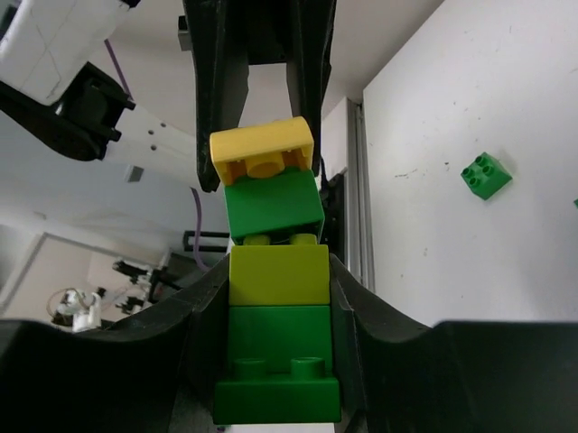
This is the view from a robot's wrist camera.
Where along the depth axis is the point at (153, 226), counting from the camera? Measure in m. 2.77
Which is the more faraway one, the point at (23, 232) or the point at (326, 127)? point at (23, 232)
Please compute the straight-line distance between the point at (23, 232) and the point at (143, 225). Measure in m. 1.07
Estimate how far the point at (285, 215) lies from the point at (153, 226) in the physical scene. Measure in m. 2.88
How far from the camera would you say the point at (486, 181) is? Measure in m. 0.33
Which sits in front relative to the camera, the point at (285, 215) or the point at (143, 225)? point at (285, 215)
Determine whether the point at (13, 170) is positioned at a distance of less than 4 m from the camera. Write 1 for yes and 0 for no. 1
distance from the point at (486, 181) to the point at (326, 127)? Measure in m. 0.46
